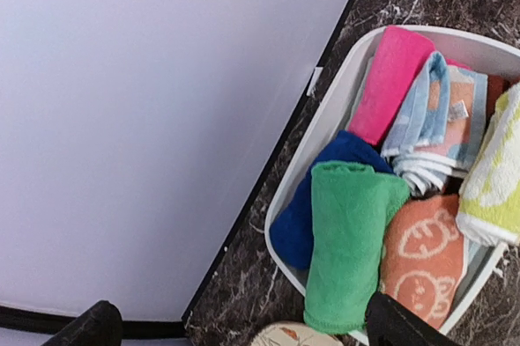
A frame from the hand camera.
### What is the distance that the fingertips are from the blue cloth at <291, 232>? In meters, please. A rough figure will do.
Distance is 0.26m.

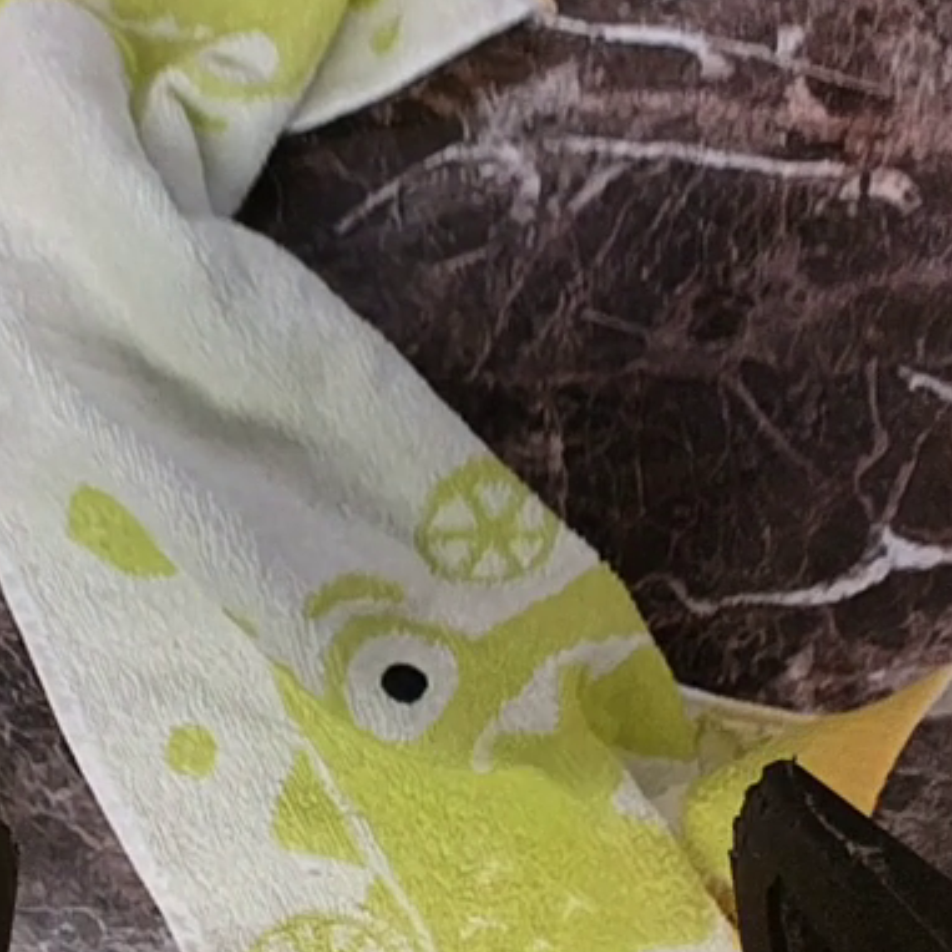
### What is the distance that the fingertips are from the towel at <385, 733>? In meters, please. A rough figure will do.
Distance is 0.07m.

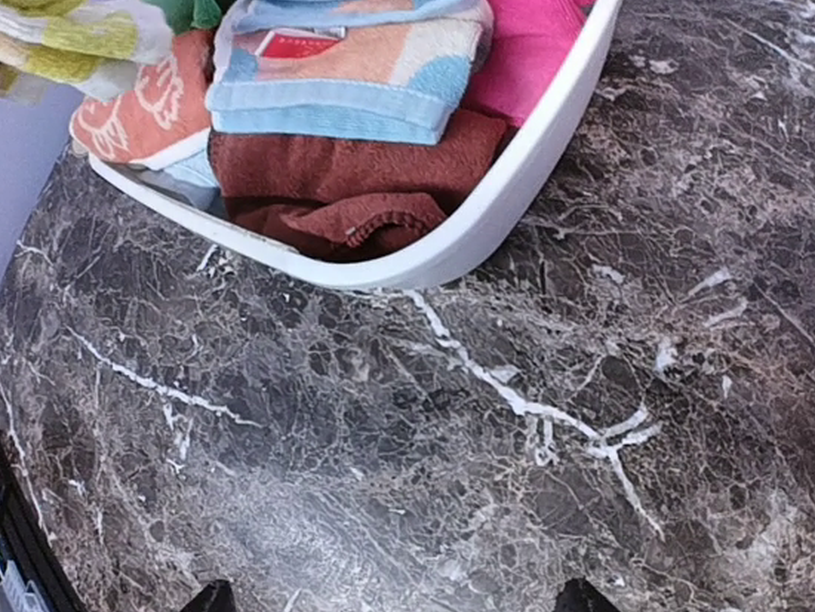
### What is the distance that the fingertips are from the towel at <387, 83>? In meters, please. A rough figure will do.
Distance is 0.19m.

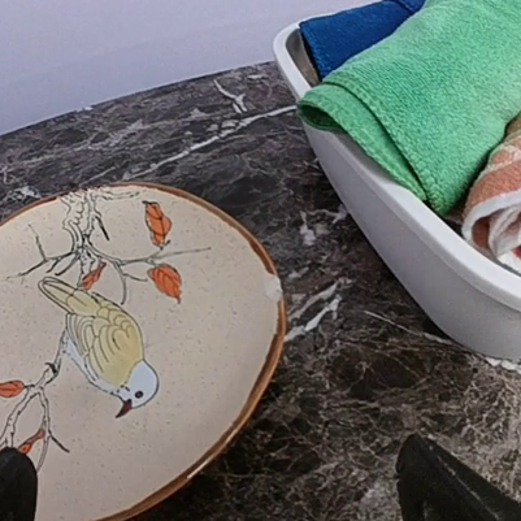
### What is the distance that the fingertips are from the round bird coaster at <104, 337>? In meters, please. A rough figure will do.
Distance is 0.13m.

